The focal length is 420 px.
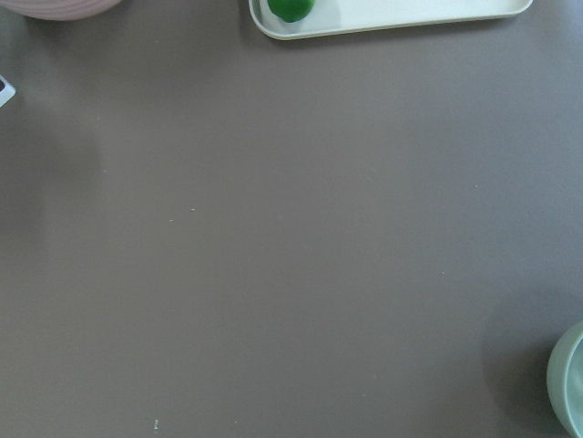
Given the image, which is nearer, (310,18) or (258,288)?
(258,288)

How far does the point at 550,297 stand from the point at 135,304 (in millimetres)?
382

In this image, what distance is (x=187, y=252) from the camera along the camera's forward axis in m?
0.376

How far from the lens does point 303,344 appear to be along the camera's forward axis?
37.4 cm

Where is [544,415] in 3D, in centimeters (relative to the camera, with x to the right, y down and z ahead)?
(23.1, 17.7, 38.5)

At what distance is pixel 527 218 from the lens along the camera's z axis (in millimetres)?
410

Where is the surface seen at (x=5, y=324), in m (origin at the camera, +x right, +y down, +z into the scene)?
(-0.241, 0.087, 0.356)

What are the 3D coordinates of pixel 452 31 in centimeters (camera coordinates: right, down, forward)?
(16.3, -19.3, 43.0)

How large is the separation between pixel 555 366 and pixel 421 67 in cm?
29.8

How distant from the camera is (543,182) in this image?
417 mm

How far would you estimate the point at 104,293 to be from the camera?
36.6 cm

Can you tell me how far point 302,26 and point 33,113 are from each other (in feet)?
0.866

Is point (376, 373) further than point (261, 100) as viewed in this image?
No

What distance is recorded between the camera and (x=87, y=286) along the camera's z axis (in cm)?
36.5

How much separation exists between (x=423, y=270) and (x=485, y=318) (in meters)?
0.073

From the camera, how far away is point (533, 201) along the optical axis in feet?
1.355

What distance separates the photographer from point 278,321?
375 millimetres

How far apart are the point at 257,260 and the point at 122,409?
167 mm

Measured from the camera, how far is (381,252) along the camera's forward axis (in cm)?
39.2

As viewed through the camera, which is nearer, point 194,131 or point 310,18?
point 194,131

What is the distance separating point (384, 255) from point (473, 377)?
0.136 meters

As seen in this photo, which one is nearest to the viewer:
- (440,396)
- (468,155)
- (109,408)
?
(109,408)

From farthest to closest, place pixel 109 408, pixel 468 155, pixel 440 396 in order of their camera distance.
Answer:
pixel 468 155 → pixel 440 396 → pixel 109 408
